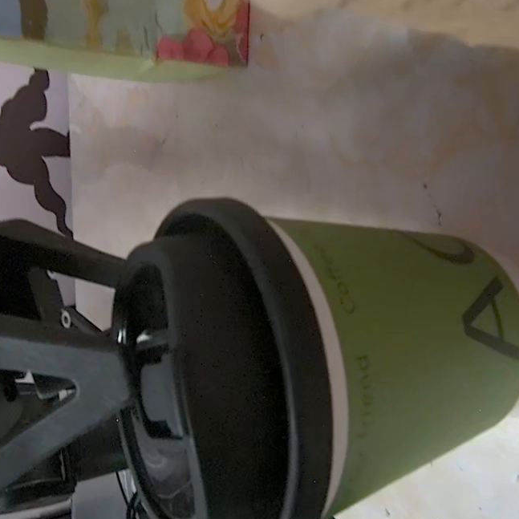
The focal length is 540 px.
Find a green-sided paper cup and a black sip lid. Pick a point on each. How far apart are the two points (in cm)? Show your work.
Green-sided paper cup: at (327, 353), depth ≈ 11.3 cm
Black sip lid: at (225, 419), depth ≈ 11.0 cm
Difference across the image ≈ 2.5 cm
Depth difference = 11.3 − 11.0 = 0.3 cm
Straight-line distance = √(difference across the image² + depth difference²) = √(2.5² + 0.3²) = 2.5 cm
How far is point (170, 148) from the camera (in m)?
0.41
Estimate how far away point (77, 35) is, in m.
0.26
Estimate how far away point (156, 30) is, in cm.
28.0
